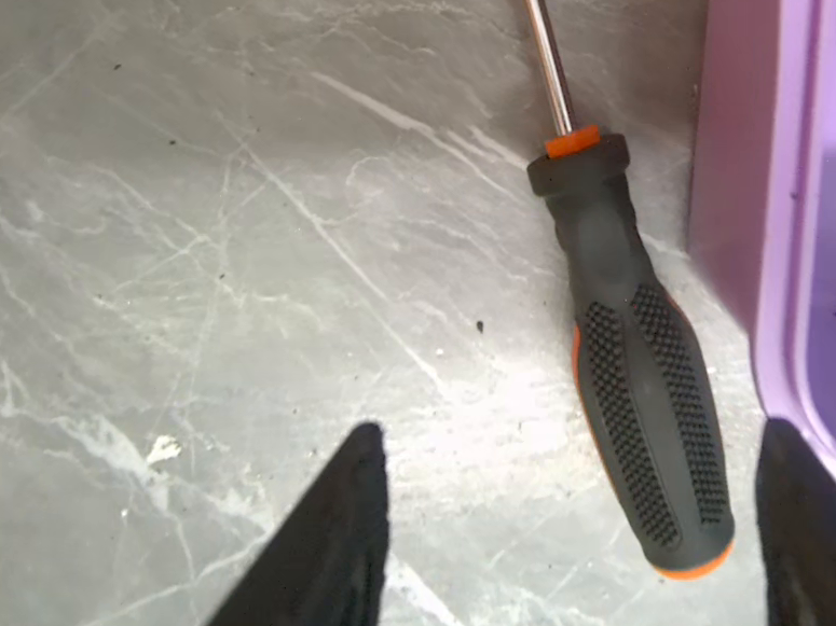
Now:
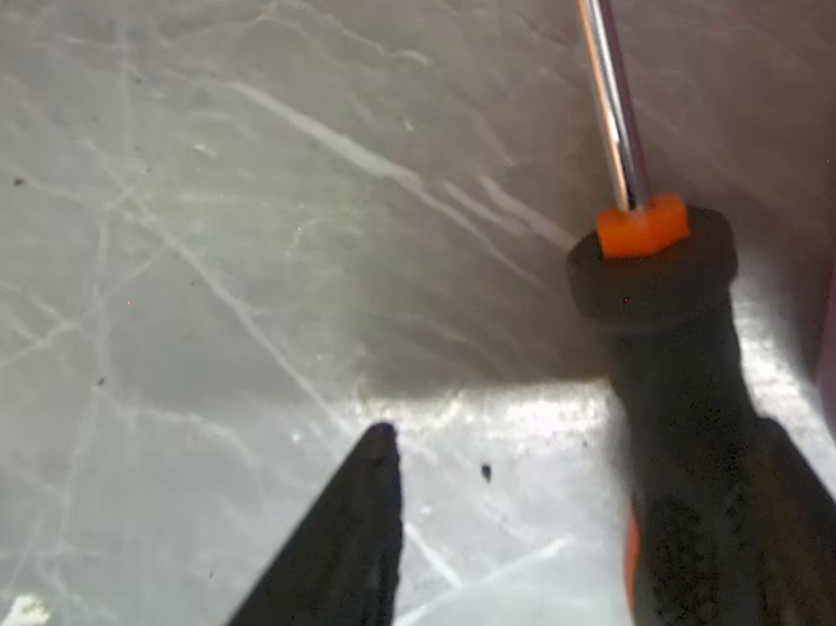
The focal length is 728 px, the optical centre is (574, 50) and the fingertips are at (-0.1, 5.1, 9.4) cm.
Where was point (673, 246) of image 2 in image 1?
[588, 147]
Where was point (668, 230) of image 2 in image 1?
[586, 139]
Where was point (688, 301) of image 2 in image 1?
[596, 174]
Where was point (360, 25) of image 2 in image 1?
[393, 33]
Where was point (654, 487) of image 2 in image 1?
[585, 302]
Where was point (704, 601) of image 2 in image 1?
[618, 354]
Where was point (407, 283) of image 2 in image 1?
[424, 198]
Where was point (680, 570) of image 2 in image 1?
[605, 345]
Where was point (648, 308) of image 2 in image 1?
[572, 180]
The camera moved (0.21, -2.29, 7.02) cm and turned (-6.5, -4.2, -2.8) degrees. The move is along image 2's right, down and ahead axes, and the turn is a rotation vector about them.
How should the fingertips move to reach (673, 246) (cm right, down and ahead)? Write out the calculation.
In image 1: (588, 147)
Lens distortion: small
Corrected for the turn = (588, 147) rotated by (6.5, 4.2, 2.8) degrees = (639, 66)
Shift in y = 66 - 246 = -180 px
Pixels from centre = 66 - 50 = 16 px
Depth = (focal length * move down - pixels from centre * move ahead) / shift = (728 * (-2.29) - 16 * 7.02) / (-180) = (-1667.12 - 112.32) / (-180) = -1779.44 / (-180) = 9.9 cm
Right of the camera ≈ 1.4 cm
Down from the camera ≈ 2.5 cm
From the fingertips = (right, down, depth) - fingertips = (1.4, 2.5, 9.9) - (-0.1, 5.1, 9.4) = (1.5, -2.6, 0.5) cm
Is that point where the fingertips would close? no
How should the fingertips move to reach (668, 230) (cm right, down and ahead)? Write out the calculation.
In image 1: (586, 139)
Lens distortion: small
Corrected for the turn = (586, 139) rotated by (6.5, 4.2, 2.8) degrees = (637, 58)
Shift in y = 58 - 230 = -172 px
Pixels from centre = 58 - 50 = 8 px
Depth = (focal length * move down - pixels from centre * move ahead) / shift = (728 * (-2.29) - 8 * 7.02) / (-172) = (-1667.12 - 56.16) / (-172) = -1723.28 / (-172) = 10.0 cm
Right of the camera ≈ 1.3 cm
Down from the camera ≈ 2.3 cm
From the fingertips = (right, down, depth) - fingertips = (1.3, 2.3, 10.0) - (-0.1, 5.1, 9.4) = (1.4, -2.8, 0.6) cm
Is that point where the fingertips would close? no
